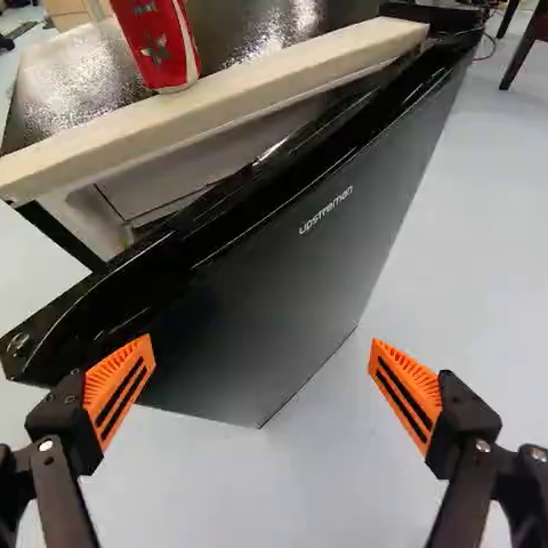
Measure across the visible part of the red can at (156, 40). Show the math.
Actual span ~ 5.2 cm
Endpoints: (132, 50), (189, 27)
Span in pixels = sqrt((189 - 132)**2 + (50 - 27)**2) = 61 px
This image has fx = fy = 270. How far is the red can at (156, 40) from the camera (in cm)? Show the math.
Distance = focal length * actual span / span in pixels = 270 * 5.2 / 61 = 23.0 cm
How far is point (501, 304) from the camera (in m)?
0.898
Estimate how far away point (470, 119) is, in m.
1.384
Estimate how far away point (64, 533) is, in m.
0.077
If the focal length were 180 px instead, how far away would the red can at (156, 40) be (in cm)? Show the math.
Distance = focal length * actual span / span in pixels = 180 * 5.2 / 61 = 15.3 cm
